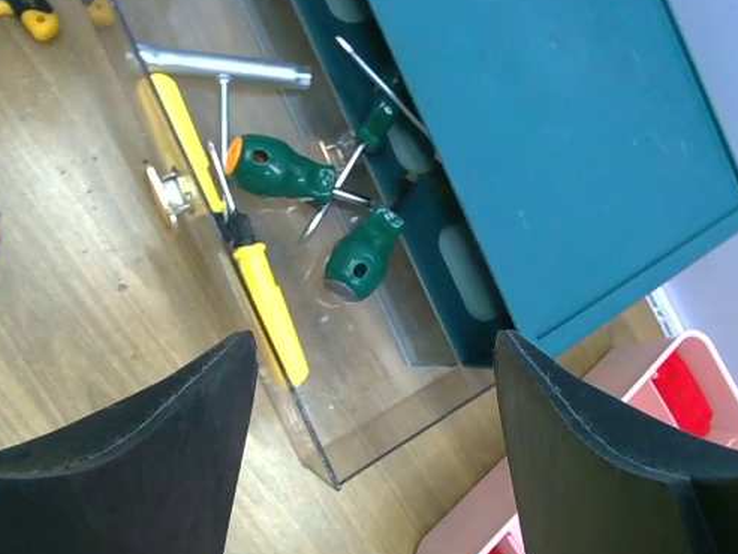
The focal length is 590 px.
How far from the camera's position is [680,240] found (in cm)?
37.3

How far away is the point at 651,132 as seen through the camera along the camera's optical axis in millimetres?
376

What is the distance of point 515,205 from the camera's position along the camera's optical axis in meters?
0.326

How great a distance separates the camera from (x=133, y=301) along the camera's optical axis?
15.59 inches

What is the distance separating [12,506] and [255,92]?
1.264ft

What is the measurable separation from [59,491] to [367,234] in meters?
0.281

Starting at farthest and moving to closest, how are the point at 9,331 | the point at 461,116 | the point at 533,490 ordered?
the point at 9,331 > the point at 461,116 > the point at 533,490

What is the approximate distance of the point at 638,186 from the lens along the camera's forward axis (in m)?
0.365

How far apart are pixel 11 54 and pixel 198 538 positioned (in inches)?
15.46

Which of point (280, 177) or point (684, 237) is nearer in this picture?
point (280, 177)

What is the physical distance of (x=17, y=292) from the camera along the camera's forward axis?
0.371 m

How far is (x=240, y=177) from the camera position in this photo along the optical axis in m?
0.321

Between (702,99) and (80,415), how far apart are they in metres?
0.468

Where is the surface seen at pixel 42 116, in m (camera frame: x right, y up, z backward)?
(-0.212, 0.105, -0.389)

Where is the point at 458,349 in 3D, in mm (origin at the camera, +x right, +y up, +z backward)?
(59, -47, -384)

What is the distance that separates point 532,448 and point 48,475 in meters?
0.079

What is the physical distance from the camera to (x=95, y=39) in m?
0.406

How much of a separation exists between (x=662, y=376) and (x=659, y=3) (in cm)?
29.5

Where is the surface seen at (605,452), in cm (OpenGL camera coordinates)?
(3.0, -2.2, -7.3)

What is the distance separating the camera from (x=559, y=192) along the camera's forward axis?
0.340m

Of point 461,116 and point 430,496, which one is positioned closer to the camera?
point 461,116

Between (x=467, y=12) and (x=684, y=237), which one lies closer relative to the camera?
(x=467, y=12)

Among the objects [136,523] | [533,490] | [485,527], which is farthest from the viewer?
[485,527]
